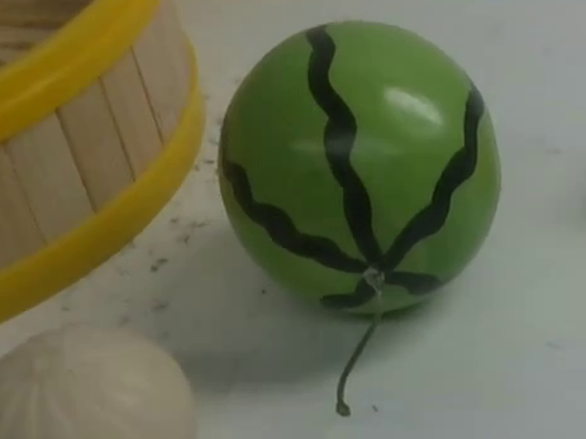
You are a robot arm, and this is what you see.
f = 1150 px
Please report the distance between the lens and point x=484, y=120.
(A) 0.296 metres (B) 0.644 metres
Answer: (A)
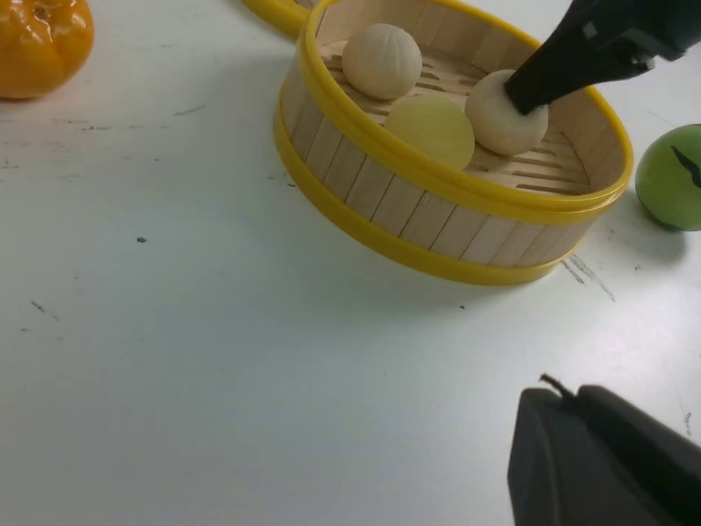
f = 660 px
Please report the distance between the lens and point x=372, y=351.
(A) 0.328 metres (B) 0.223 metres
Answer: (A)
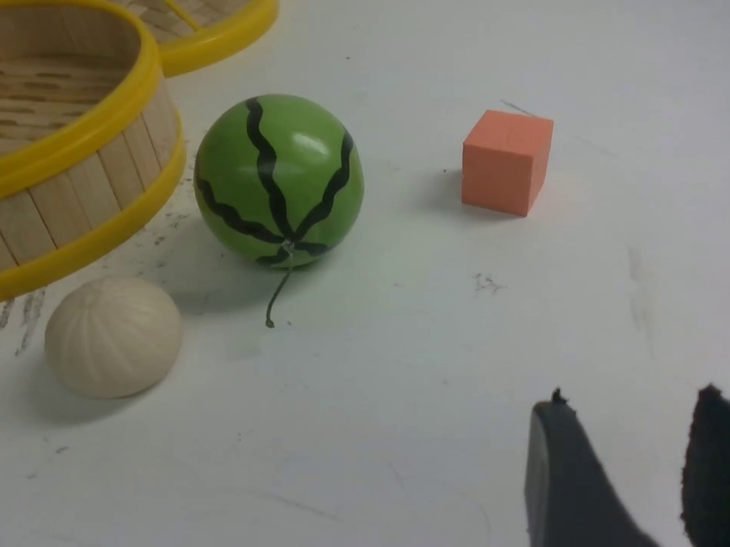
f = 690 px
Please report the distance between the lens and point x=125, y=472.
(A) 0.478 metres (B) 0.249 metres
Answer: (B)
